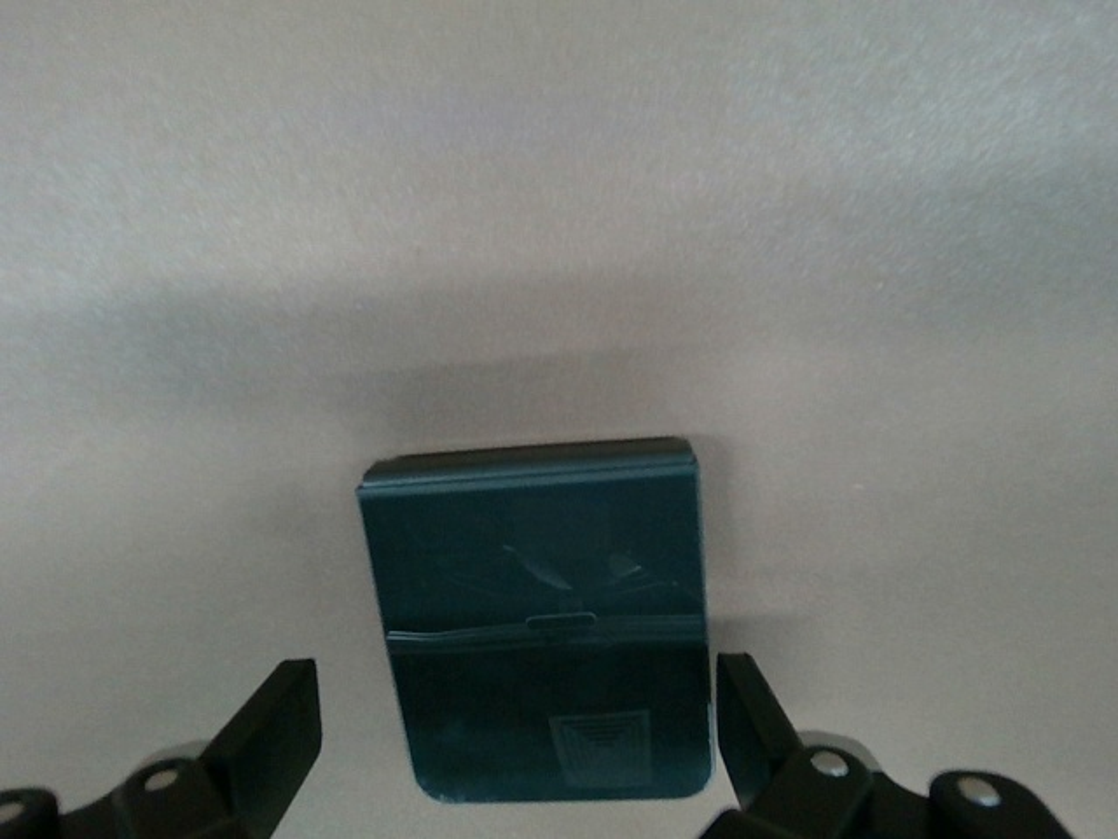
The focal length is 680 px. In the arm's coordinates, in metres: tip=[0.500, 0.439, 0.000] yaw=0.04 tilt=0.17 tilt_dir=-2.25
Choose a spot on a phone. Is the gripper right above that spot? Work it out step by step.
Phone: pixel (542, 614)
Where the gripper would land: (518, 668)
Error right in the picture ≈ 0.008 m
Error up in the picture ≈ 0.025 m
Picture right, in the arm's axes = (cos(yaw), sin(yaw)) = (cos(0.04), sin(0.04)) = (0.999, 0.040)
Picture up, in the arm's axes = (-sin(yaw), cos(yaw)) = (-0.040, 0.999)
Move = error right × picture right + error up × picture up = 0.008 × (0.999, 0.040) + 0.025 × (-0.040, 0.999) = (0.007, 0.025) m
New position = tip + move = (0.500, 0.439) + (0.007, 0.025) = (0.507, 0.464) m
Length of the move = √(0.007² + 0.025²) = 0.026 m
Lined up (within 0.02 m)? 0.026 ≥ 0.02, so no
